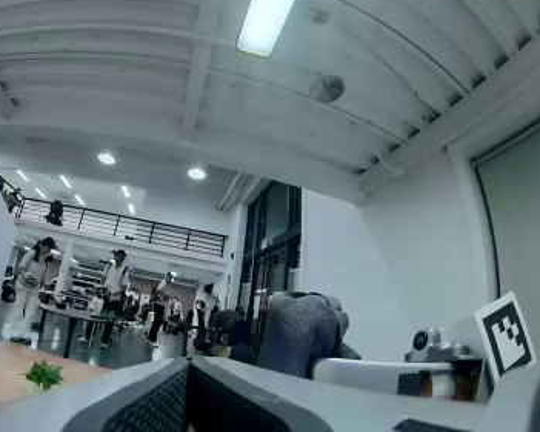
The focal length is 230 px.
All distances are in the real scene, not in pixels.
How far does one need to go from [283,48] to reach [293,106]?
0.529 meters

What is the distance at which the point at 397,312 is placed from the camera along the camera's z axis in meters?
2.071

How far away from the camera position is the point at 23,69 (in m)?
1.111

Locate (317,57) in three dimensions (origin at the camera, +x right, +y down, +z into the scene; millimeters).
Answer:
(381, -1069, 1532)

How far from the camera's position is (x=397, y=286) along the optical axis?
2.168 metres

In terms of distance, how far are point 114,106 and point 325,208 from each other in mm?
2929

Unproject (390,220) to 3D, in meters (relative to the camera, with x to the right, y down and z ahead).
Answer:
(1.233, 0.028, 2.455)

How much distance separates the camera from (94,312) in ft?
6.219

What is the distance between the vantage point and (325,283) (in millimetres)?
3104

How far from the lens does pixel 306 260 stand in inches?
141.87

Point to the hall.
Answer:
(79,285)

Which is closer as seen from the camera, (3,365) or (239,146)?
(3,365)

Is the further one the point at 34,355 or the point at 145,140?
the point at 145,140

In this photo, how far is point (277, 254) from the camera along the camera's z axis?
5212mm

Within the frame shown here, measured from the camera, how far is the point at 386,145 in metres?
2.317

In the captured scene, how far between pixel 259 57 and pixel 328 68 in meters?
0.485

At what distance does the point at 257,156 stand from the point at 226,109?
519mm

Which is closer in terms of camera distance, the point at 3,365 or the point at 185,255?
the point at 3,365
